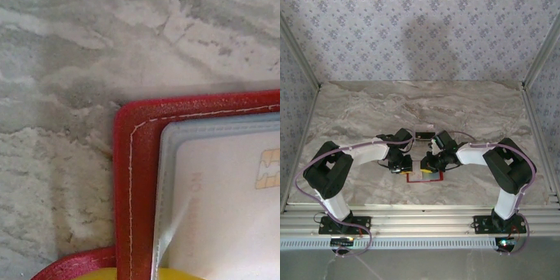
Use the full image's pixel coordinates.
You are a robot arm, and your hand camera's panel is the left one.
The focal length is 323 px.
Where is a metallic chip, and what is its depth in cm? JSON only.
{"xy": [273, 169], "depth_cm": 8.3}
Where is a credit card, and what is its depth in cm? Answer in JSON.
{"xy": [252, 230], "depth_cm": 9.0}
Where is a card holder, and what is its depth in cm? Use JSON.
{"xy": [133, 215], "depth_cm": 8.1}
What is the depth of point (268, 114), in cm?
7.9
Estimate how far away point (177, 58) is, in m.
0.070
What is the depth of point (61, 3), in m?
0.058
